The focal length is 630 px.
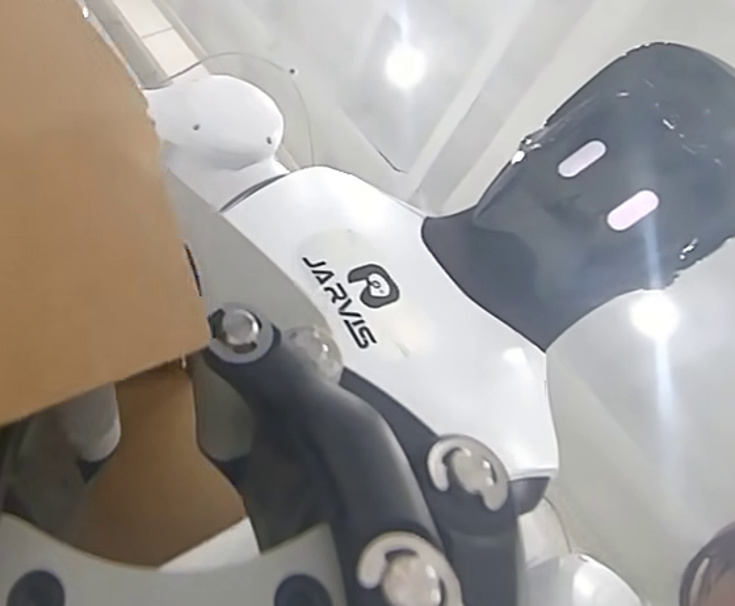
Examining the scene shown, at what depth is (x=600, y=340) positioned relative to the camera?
517.6 centimetres

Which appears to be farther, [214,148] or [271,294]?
[214,148]

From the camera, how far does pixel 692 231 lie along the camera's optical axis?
0.532m

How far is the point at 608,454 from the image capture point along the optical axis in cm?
538.5

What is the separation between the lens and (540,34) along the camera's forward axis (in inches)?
183.66

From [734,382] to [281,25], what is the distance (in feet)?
14.117

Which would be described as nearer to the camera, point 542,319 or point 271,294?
point 271,294

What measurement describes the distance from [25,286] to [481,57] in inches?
205.60

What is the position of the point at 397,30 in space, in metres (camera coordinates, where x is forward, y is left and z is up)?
(5.056, -0.299, 2.171)

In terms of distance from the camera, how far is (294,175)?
0.521 meters

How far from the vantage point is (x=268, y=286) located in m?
0.100

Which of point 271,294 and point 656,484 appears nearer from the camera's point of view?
point 271,294

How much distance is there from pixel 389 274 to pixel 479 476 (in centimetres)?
37.7

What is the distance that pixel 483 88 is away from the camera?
5.042 metres

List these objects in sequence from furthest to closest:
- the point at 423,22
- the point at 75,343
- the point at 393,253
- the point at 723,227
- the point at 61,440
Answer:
the point at 423,22 → the point at 723,227 → the point at 393,253 → the point at 61,440 → the point at 75,343

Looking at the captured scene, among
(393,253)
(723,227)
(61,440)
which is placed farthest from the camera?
(723,227)

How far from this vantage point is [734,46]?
13.614 ft

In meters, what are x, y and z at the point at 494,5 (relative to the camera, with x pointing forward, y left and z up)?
(4.655, -0.960, 2.135)

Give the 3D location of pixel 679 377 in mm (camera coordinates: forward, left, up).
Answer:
(5050, -2018, -448)

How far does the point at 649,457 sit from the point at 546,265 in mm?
5286

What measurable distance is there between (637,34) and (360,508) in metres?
4.957

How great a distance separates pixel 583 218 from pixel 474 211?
0.088 m

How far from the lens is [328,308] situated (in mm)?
430
